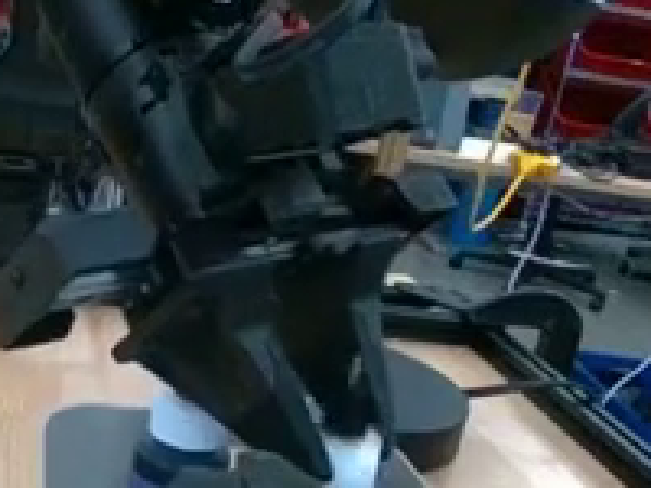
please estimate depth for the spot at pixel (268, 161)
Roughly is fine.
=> 13 inches
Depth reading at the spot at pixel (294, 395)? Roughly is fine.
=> 13 inches
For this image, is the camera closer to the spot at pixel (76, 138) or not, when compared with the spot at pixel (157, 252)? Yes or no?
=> no
